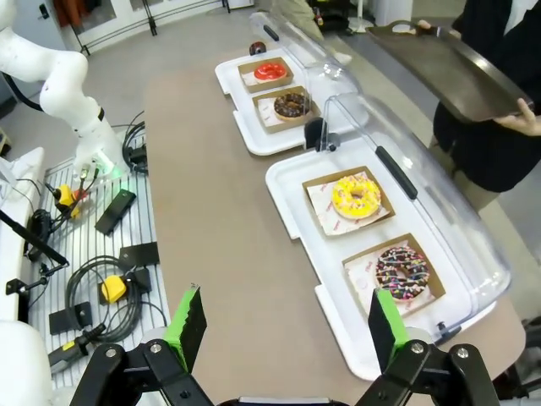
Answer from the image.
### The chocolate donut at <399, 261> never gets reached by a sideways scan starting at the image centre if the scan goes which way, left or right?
left

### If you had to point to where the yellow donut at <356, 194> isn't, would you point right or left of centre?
left

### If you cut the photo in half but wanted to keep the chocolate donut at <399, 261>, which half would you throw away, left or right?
left

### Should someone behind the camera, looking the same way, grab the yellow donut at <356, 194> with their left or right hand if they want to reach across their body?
left

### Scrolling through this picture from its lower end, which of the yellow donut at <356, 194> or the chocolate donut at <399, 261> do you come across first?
the chocolate donut

